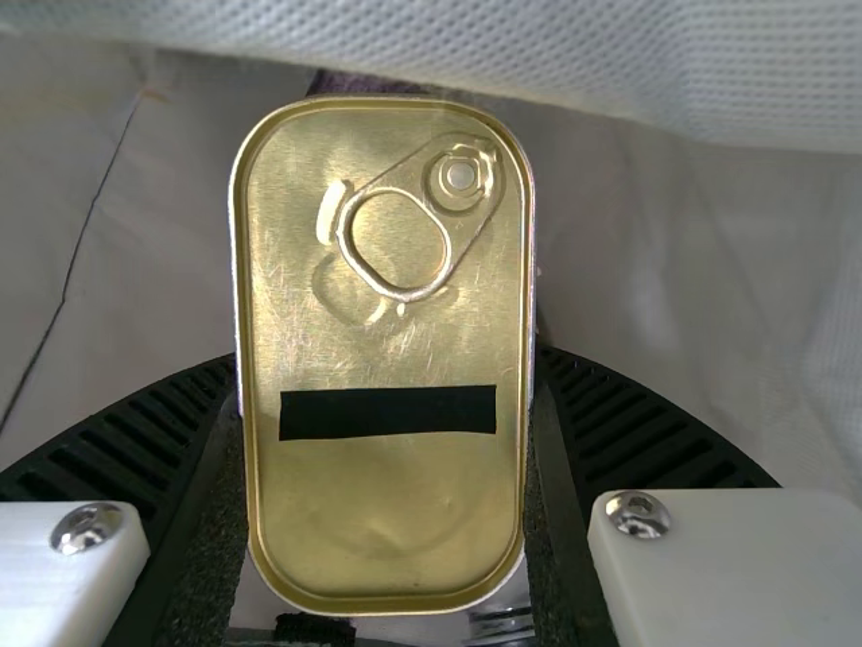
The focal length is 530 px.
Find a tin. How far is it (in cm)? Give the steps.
Position in the image: (381, 209)
Opposite edges: (381, 97), (381, 613)
Size in pixels = 613 - 97 = 516 px
Actual size ≈ 9.6 cm
Distance from the camera = focal length · actual size / size in pixels = 530 · 9.6 / 516 = 9.9 cm
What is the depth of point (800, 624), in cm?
5.1
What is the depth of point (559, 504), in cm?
7.4
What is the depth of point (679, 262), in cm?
26.1
